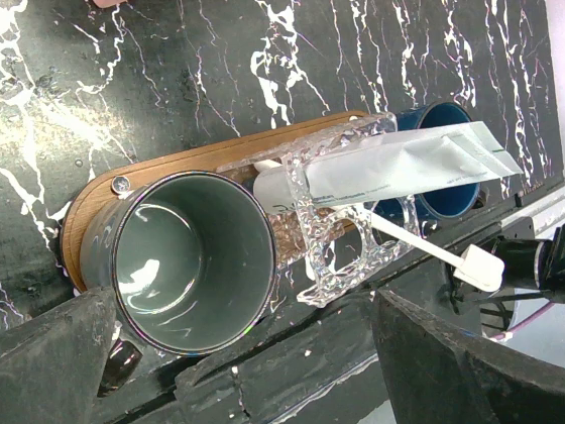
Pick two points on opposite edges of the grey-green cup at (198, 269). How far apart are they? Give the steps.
Physical span: about 9.0 cm
Edge pixels: (127, 197), (253, 325)
Span in pixels = sqrt((253 - 127)^2 + (325 - 197)^2) = 180 px
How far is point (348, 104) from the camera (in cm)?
41.9
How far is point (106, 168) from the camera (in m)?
0.299
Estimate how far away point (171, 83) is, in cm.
32.2
